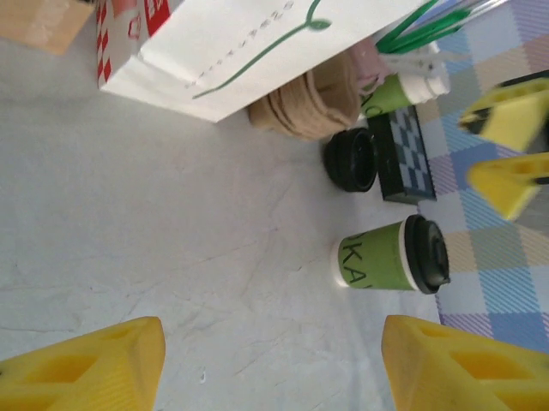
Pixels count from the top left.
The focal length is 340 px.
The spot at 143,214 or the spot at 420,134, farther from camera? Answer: The spot at 420,134.
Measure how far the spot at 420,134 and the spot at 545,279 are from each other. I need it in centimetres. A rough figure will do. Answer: About 37 centimeters.
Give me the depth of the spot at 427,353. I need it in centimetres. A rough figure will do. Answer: About 7 centimeters.
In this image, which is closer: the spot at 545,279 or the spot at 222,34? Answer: The spot at 222,34.
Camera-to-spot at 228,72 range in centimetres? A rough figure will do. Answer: About 24 centimeters.
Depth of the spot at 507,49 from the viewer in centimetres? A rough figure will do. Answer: About 69 centimeters.
